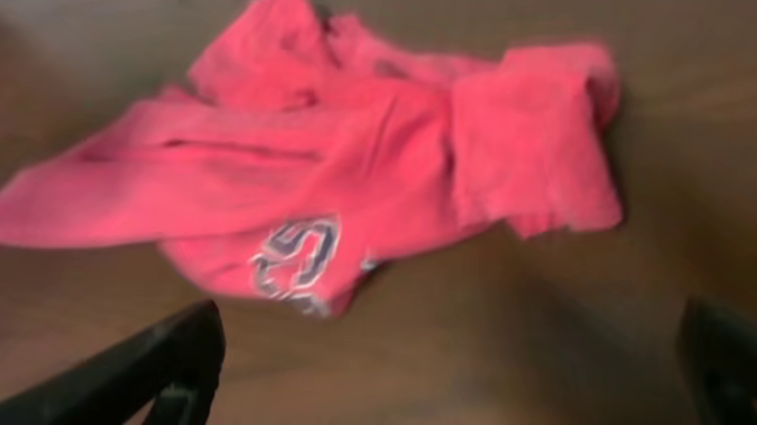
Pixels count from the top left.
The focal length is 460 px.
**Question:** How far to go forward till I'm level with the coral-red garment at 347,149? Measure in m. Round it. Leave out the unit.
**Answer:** 0.19

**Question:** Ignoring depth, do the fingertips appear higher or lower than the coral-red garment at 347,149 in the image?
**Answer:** lower

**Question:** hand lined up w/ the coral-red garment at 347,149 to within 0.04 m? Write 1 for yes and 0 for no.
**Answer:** 0

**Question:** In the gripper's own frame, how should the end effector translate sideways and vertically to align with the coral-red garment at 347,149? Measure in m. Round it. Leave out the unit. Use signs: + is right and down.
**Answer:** -0.06, 0.04

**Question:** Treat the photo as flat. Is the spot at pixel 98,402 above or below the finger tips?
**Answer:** below

